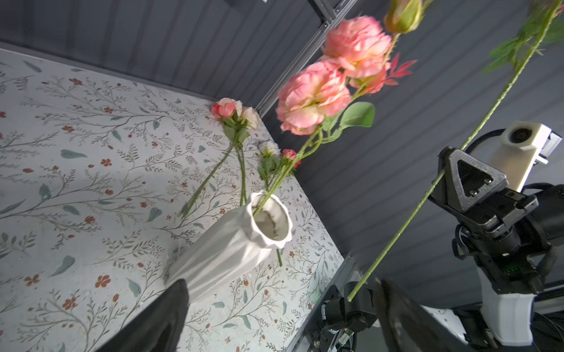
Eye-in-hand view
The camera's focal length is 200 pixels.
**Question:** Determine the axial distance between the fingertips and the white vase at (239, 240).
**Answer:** About 0.115 metres.

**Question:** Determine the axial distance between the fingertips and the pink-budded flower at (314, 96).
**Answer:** About 0.129 metres.

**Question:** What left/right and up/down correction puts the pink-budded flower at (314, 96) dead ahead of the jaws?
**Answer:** 0.032 metres to the right and 0.068 metres up.

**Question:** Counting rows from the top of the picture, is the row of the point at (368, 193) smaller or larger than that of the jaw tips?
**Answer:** Smaller.

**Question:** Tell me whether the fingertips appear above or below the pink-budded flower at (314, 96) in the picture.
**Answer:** Below.

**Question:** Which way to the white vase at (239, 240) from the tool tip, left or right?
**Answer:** Left.

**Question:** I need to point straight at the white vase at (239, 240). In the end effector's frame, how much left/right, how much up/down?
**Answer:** 0.047 metres to the left and 0.078 metres down.

